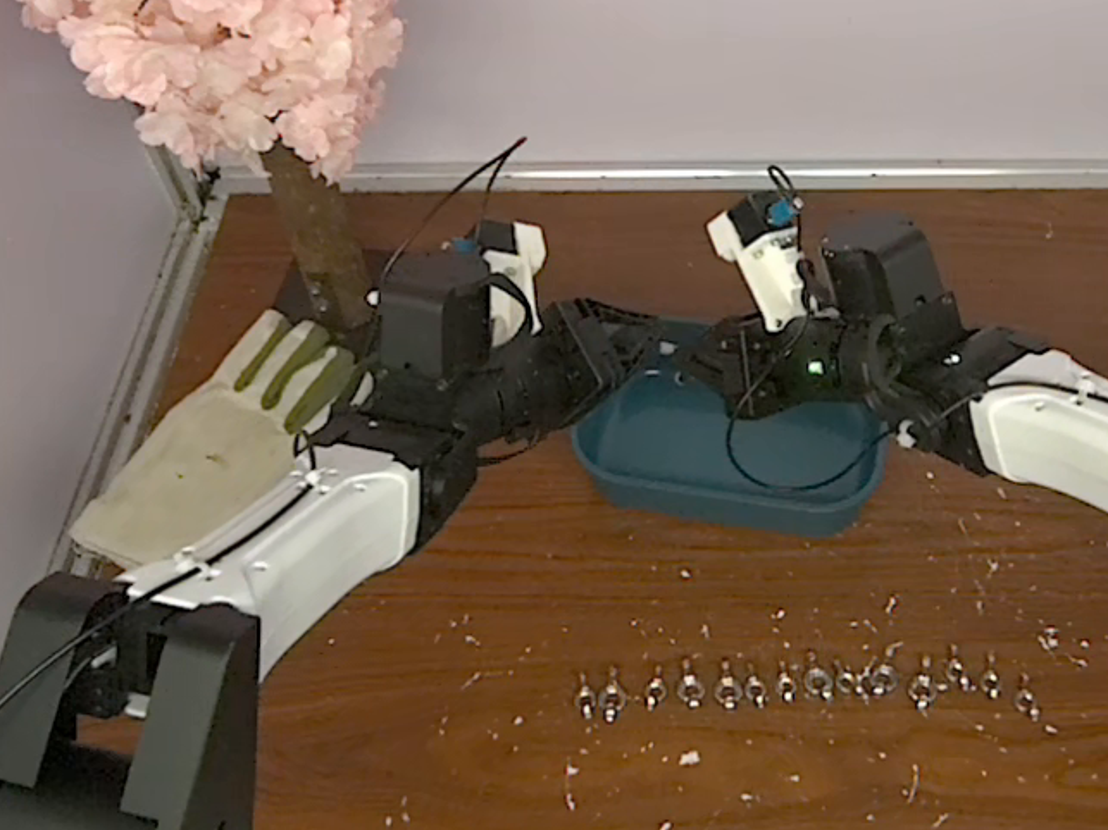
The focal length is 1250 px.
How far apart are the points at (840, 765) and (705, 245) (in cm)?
37.6
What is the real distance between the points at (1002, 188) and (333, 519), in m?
0.829
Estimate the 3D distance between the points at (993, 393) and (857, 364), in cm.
12.3
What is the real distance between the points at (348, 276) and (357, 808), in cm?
43.4
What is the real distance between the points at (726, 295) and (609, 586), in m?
0.269
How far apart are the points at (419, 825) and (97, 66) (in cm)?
53.6
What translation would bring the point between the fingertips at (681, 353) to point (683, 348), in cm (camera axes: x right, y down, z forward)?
0.1, -0.4, -1.0
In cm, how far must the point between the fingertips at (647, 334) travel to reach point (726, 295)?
8.1
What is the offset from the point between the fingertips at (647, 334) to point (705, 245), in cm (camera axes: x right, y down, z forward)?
4.2, -6.3, -4.2
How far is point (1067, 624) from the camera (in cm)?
93.5
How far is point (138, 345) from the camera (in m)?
1.179
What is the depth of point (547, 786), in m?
0.863
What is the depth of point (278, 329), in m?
1.101
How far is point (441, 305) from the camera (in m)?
0.700
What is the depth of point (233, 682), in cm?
47.1
